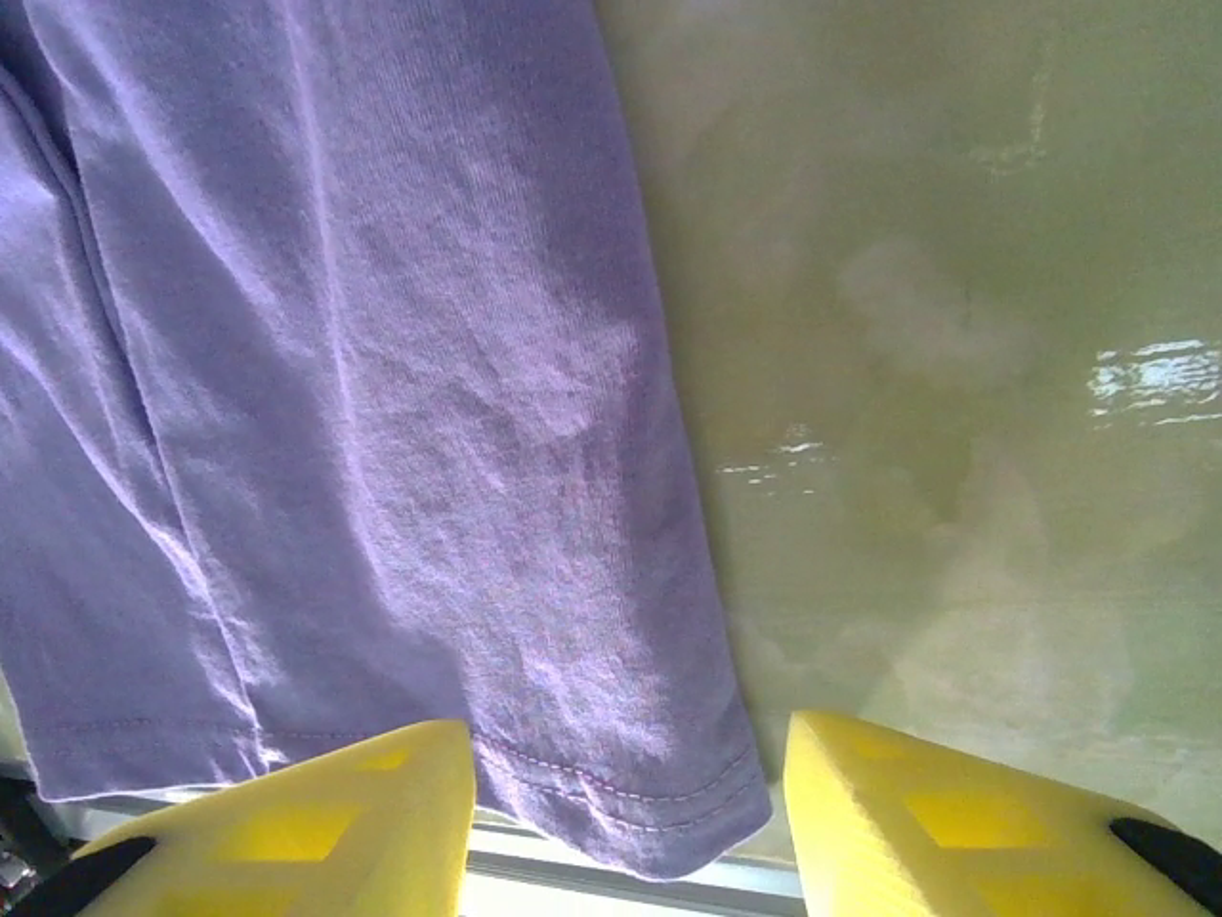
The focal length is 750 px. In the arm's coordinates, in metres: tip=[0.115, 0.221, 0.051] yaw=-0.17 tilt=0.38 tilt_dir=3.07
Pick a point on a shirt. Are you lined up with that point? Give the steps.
Shirt: at (384, 383)
Spot straight below the gripper: (704, 595)
Error right in the picture ≈ -0.053 m
Error up in the picture ≈ 0.032 m
Picture right, in the arm's axes = (cos(yaw), sin(yaw)) = (cos(-0.17), sin(-0.17)) = (0.986, -0.169)
Picture up, in the arm's axes = (-sin(yaw), cos(yaw)) = (0.169, 0.986)
Move = error right × picture right + error up × picture up = -0.053 × (0.986, -0.169) + 0.032 × (0.169, 0.986) = (-0.047, 0.041) m
Target = tip + move = (0.115, 0.221) + (-0.047, 0.041) = (0.068, 0.262) m
Distance to move = √((-0.047)² + 0.041²) = 0.062 m
Lined up (within 0.02 m)? 0.062 ≥ 0.02, so no
